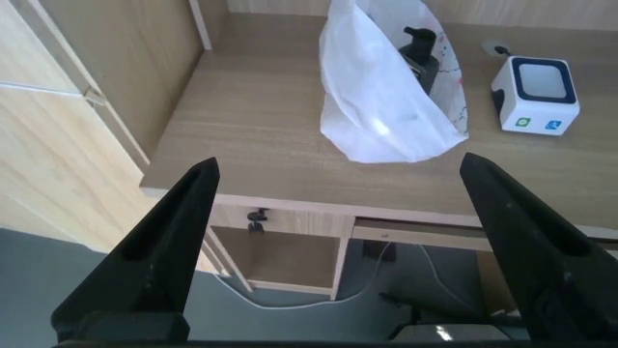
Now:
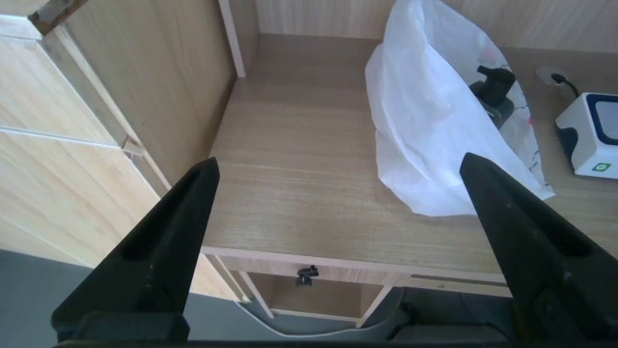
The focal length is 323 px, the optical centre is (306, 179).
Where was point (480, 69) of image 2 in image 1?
[406, 29]
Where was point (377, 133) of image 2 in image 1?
[326, 95]
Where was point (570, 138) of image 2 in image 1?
[499, 99]
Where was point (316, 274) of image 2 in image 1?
[264, 218]
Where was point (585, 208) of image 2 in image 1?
[508, 158]
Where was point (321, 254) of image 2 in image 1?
[267, 195]
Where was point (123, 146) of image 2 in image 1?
[84, 94]
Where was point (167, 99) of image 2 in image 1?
[129, 58]
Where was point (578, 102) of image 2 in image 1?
[506, 66]
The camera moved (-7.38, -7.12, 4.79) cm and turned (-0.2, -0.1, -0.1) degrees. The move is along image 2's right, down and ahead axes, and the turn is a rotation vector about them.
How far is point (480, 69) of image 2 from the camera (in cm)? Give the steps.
Match in image 1: (406, 29)
Lens distortion: small
With the camera's turn undone = (406, 29) rotated by (0.2, 0.1, 0.1) degrees = (407, 28)
Shift in x = 407 - 480 = -73 px
Pixels from centre = 407 - 306 = 101 px
Depth = (focal length * move right - pixels from centre * move ahead) / shift = (323 * (-7.38) - 101 * 4.79) / (-73) = (-2383.74 - 483.79) / (-73) = -2867.53 / (-73) = 39.3 cm
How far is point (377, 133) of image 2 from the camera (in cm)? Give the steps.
Match in image 1: (326, 95)
Lens distortion: small
With the camera's turn undone = (326, 95) rotated by (0.2, 0.1, 0.1) degrees = (327, 94)
Shift in x = 327 - 377 = -50 px
Pixels from centre = 327 - 306 = 21 px
Depth = (focal length * move right - pixels from centre * move ahead) / shift = (323 * (-7.38) - 21 * 4.79) / (-50) = (-2383.74 - 100.59) / (-50) = -2484.33 / (-50) = 49.7 cm
